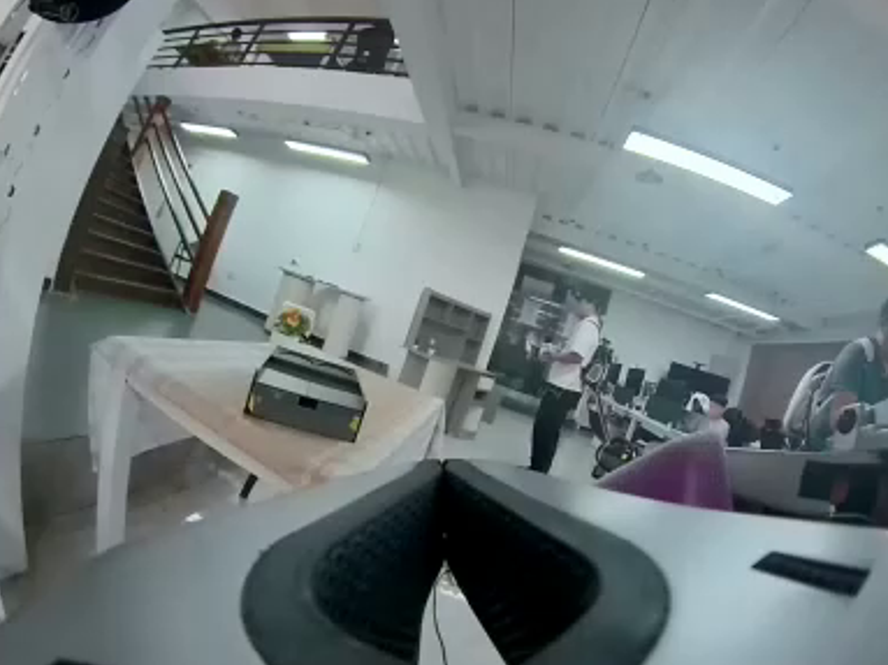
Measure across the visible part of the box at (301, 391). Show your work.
True size ≈ 20.0 cm
Endpoints: (254, 378), (365, 410)
Apparent size = sqrt((365 - 254)^2 + (410 - 378)^2) = 116 px
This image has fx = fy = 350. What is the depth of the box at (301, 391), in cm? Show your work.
Distance from the camera = focal length * true size / apparent size = 350 * 20.0 / 116 = 60.3 cm
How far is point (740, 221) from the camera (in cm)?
285.2
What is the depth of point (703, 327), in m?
4.827
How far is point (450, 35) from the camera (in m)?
2.105
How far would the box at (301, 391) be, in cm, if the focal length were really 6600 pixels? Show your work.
Distance from the camera = focal length * true size / apparent size = 6600 * 20.0 / 116 = 1137.9 cm
